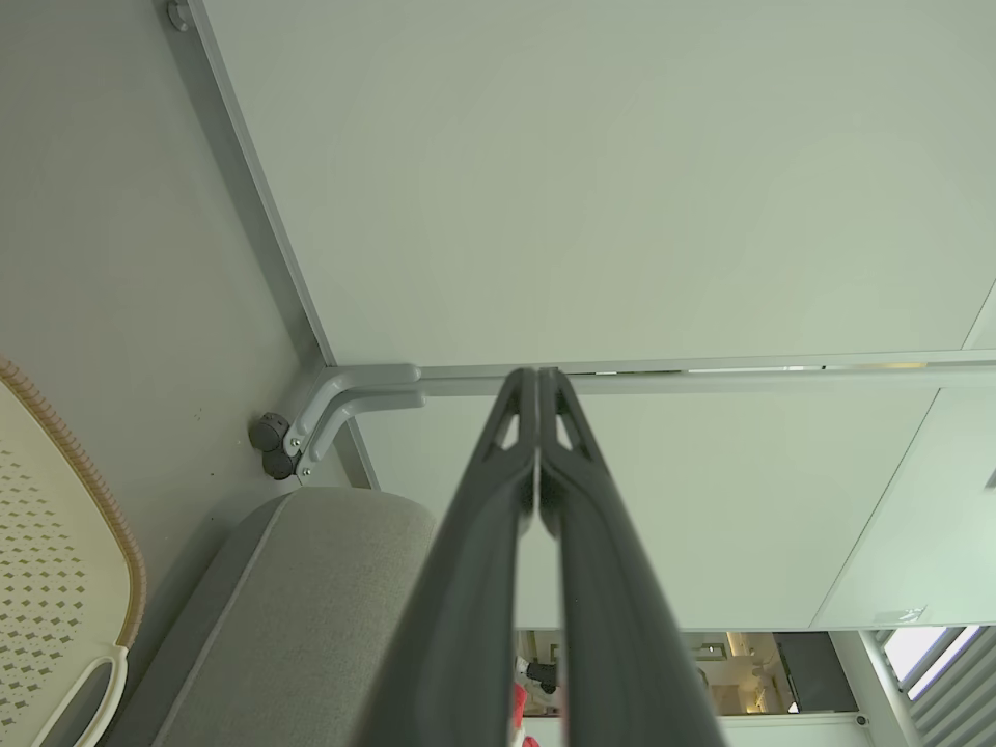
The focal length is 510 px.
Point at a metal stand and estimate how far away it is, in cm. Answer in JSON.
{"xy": [348, 395], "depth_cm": 98.3}
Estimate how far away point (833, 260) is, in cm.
78.4
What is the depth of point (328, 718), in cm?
48.4
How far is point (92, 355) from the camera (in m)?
0.542
